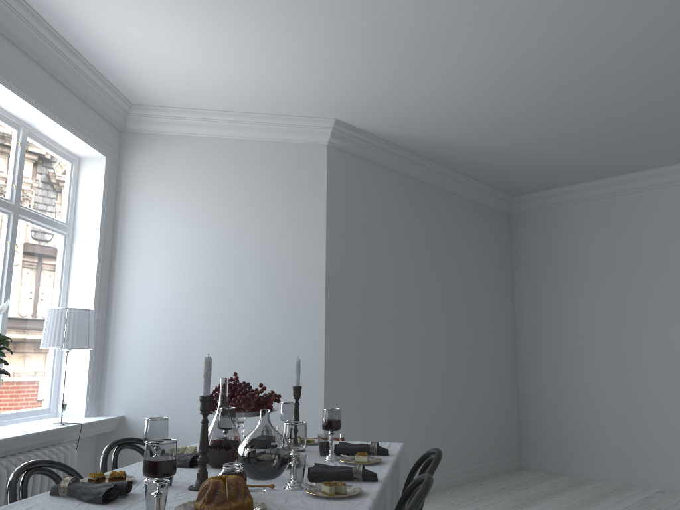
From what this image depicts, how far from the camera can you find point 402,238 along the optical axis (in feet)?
19.4

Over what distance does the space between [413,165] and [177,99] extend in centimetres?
245

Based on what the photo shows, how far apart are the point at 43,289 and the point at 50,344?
67 cm

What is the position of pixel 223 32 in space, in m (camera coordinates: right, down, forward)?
(-0.75, -1.44, 3.81)

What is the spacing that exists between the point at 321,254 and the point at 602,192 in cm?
373

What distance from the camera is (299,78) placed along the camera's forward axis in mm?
4408

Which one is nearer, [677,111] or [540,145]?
[677,111]

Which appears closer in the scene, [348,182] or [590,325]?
[348,182]

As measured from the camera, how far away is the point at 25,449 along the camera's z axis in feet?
11.4

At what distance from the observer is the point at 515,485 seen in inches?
243

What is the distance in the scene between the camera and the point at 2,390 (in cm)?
388

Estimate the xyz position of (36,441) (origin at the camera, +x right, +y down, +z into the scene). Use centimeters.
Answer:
(-183, 113, 355)

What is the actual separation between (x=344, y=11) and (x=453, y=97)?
1470 millimetres

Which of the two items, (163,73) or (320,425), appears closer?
(163,73)

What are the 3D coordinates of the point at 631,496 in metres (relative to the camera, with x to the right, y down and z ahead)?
(2.81, 2.33, 5.68)

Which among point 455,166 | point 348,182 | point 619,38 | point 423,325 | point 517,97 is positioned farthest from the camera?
point 455,166

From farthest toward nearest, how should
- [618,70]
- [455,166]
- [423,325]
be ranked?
[455,166] → [423,325] → [618,70]

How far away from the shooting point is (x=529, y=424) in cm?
711

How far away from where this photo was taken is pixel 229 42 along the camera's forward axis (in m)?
3.92

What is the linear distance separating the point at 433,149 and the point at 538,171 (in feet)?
4.73

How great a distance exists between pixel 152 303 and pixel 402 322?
7.70 ft

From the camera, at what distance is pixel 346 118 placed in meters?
5.14

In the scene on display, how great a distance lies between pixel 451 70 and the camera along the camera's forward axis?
427 centimetres
